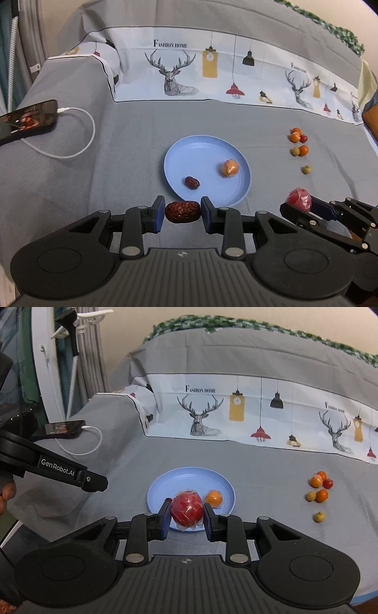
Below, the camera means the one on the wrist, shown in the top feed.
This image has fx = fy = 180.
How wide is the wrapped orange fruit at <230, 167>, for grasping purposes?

0.042m.

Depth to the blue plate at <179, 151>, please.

0.413m.

